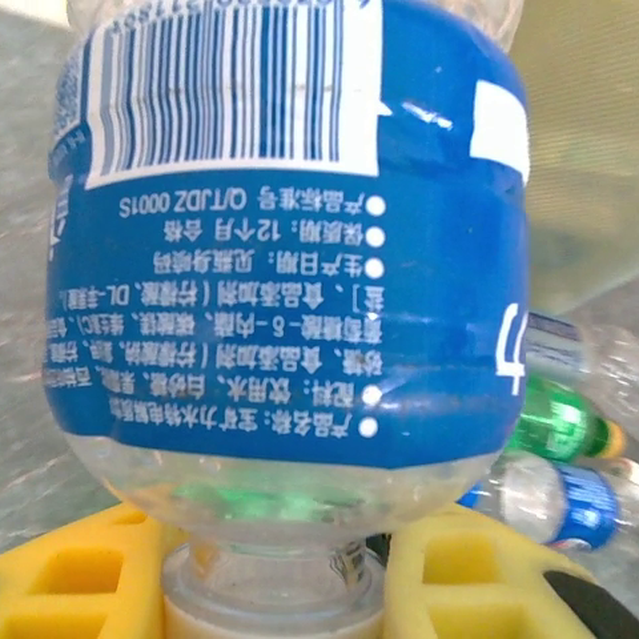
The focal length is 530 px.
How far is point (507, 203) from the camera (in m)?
0.067
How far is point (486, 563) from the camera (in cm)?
6.5
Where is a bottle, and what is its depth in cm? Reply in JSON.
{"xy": [561, 429], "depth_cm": 34.9}
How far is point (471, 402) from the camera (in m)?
0.062
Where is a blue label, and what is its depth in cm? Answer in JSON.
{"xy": [288, 269], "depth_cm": 5.5}
